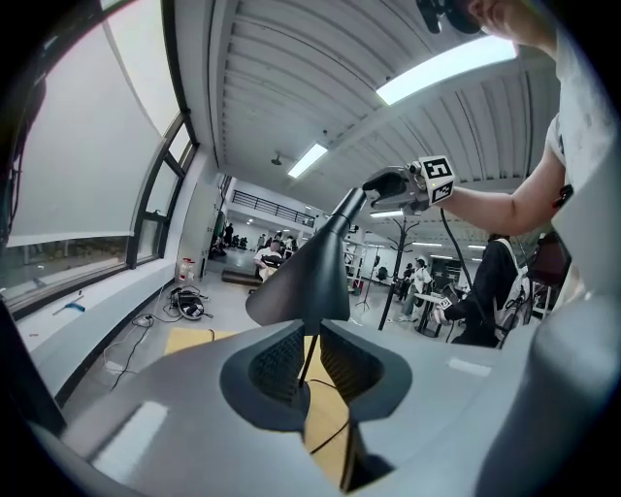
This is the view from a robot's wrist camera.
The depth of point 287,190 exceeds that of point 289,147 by 1.69 m.
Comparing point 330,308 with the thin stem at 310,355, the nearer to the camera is point 330,308.
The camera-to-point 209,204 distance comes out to 2.26 m.
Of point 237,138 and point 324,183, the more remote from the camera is point 324,183.
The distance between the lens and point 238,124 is 1.89 m.
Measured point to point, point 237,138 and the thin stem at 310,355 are 3.39 m apart.
